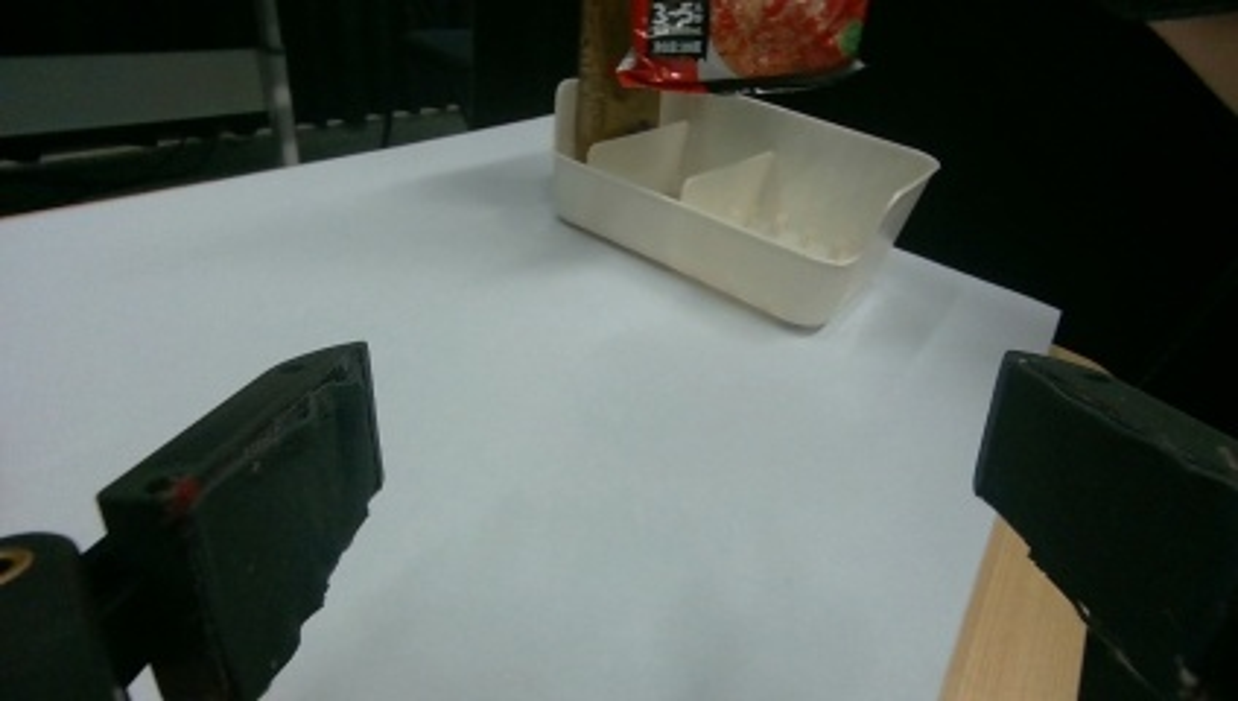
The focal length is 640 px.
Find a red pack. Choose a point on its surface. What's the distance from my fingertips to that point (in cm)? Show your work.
Where the fingertips would meet: pixel (673, 393), depth ≈ 11.4 cm
Red pack: pixel (710, 45), depth ≈ 37.3 cm
Ahead = object depth - fingertip depth = 37.3 - 11.4 = 25.9 cm
Right of the fingertips ≈ 4.4 cm
Down from the fingertips ≈ -18.8 cm
Total distance = √(ahead² + right² + down²) = √(25.9² + 4.4² + (-18.8)²) = 32.3 cm
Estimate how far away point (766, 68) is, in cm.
37.4
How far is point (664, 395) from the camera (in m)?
0.32
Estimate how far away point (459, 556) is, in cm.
22.5
